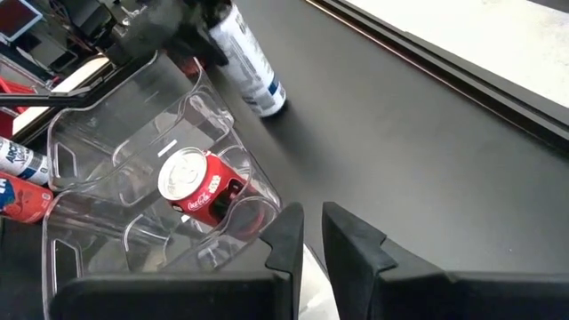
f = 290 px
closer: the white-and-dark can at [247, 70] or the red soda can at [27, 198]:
the white-and-dark can
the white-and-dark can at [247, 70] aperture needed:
0.05 m
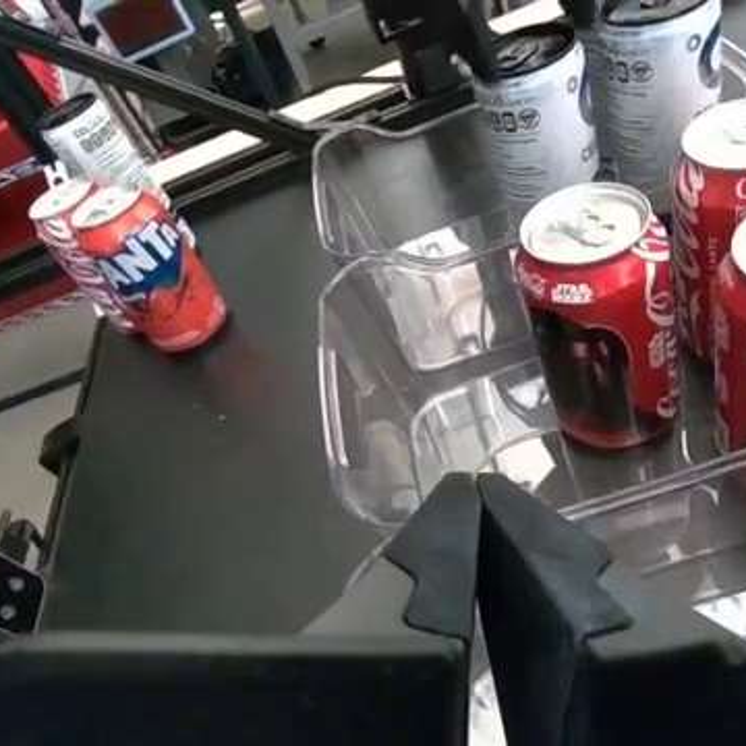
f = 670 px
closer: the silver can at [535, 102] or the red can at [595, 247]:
the red can
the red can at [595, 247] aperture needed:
0.06 m
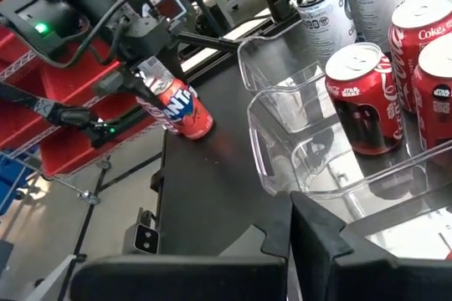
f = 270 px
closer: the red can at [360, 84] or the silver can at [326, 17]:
the red can
